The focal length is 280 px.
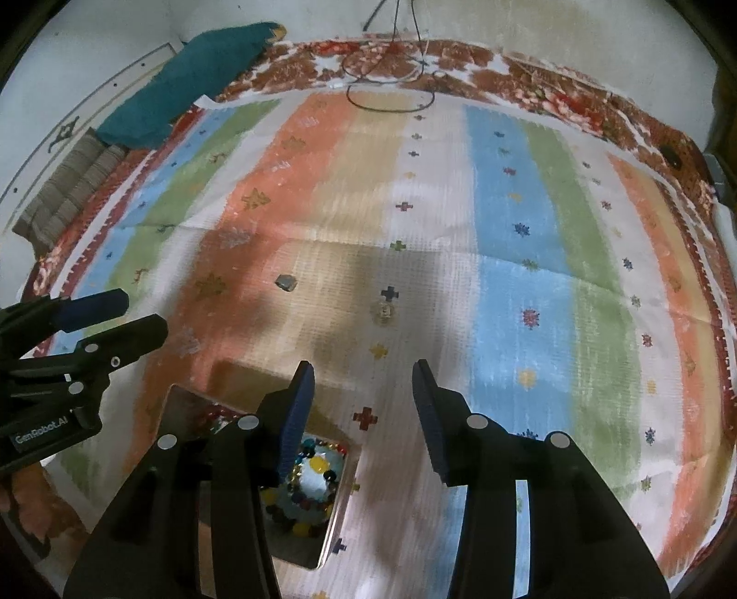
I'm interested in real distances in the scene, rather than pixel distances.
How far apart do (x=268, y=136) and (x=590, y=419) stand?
590mm

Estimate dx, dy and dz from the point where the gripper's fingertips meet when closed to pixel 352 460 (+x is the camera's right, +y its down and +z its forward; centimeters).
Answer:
(-1.3, 8.3, 6.1)

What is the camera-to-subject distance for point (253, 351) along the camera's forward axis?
0.24m

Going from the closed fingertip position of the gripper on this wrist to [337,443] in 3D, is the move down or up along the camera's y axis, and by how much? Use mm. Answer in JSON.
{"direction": "down", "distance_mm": 67}

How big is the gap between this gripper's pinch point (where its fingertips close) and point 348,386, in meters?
0.10

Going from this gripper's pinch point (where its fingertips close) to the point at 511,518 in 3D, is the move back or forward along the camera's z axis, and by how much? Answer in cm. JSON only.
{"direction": "back", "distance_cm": 8.7}

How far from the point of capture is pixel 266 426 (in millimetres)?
79

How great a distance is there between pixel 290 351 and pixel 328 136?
0.34 m

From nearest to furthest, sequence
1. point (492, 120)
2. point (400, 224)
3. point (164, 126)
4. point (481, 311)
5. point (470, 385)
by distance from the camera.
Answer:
point (470, 385)
point (481, 311)
point (400, 224)
point (492, 120)
point (164, 126)

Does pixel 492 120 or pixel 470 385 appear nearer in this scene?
pixel 470 385

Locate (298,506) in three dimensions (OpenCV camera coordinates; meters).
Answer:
(-0.054, 0.160, 0.176)

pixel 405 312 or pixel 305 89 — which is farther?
pixel 305 89

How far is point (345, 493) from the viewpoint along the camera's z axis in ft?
0.57

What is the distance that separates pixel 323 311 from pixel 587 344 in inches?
10.69

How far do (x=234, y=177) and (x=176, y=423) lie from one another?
0.34m

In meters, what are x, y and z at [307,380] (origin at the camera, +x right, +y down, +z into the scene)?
(-0.025, 0.032, 0.112)

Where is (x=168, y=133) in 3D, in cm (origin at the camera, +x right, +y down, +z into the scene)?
(-47.9, -40.5, 46.5)

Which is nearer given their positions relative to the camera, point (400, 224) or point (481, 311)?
point (481, 311)

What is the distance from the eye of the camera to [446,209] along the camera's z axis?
306 mm

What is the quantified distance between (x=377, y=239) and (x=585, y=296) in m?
0.24

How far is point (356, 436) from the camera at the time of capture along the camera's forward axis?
0.684 ft

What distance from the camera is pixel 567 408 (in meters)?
0.20

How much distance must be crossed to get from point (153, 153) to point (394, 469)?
0.75 metres

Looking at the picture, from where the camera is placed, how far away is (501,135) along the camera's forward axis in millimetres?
389

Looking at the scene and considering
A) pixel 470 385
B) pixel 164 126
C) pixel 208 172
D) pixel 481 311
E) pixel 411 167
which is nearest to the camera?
pixel 470 385

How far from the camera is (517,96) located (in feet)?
1.54

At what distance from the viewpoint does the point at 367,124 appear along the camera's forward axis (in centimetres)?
40.2
